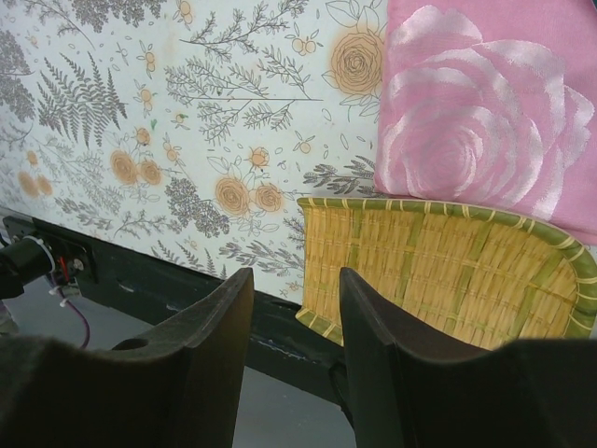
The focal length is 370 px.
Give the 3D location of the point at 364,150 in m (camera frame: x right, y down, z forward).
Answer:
(0.051, -0.060, 0.284)

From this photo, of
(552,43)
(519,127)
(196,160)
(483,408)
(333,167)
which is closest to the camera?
(483,408)

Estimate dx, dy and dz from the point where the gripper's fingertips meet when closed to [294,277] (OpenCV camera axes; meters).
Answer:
(-0.003, 0.031, 0.224)

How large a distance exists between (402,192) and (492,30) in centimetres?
10.8

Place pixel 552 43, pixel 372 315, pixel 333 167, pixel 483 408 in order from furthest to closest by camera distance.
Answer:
pixel 333 167 > pixel 552 43 > pixel 372 315 > pixel 483 408

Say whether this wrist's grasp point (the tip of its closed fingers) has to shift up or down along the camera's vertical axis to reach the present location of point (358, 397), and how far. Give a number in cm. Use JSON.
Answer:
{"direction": "down", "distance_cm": 2.8}

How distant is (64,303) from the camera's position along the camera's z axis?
62.2 centimetres

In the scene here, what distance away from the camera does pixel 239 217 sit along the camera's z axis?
1.216 feet

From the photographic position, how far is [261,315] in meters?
0.422

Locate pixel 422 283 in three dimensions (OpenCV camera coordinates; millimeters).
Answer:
(102, 46, 303)

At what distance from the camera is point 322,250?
1.023ft

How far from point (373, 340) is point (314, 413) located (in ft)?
1.421

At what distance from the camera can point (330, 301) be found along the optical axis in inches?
13.08

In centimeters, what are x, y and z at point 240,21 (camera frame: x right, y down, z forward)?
(-4.5, -16.0, 28.2)

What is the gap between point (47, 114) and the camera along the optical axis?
43.2 cm

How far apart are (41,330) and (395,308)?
873 millimetres

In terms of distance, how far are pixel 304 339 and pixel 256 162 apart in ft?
0.665

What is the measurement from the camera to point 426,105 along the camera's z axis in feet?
0.769

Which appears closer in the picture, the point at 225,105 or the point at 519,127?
the point at 519,127

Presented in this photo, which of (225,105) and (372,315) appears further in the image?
(225,105)

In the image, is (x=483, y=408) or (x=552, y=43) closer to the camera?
(x=483, y=408)

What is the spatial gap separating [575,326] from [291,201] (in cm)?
23.0

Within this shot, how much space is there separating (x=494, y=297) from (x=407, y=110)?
0.519ft

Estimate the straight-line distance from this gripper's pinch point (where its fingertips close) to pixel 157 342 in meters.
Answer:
0.080

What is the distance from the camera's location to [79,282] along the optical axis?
0.576 metres

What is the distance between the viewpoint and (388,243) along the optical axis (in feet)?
0.956

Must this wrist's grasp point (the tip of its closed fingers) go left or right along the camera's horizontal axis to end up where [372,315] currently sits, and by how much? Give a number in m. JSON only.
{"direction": "right", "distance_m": 0.020}
